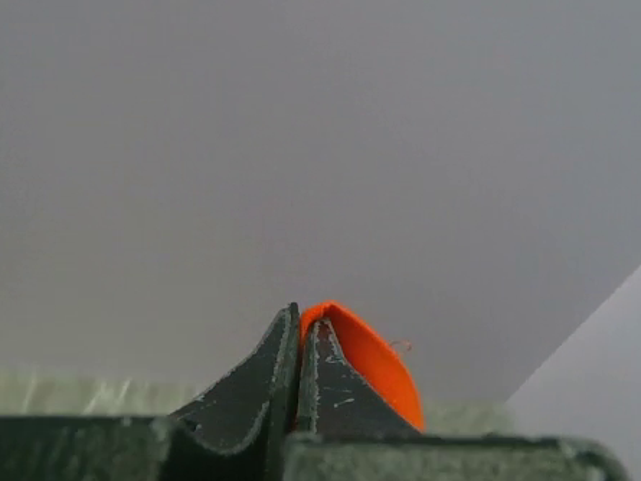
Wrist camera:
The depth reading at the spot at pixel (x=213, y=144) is fifty-two centimetres.
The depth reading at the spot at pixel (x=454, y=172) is sixty-three centimetres.
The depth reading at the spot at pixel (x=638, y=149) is seventy centimetres.
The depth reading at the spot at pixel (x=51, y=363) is sixty-three centimetres.
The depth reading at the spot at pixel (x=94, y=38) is forty-four centimetres.
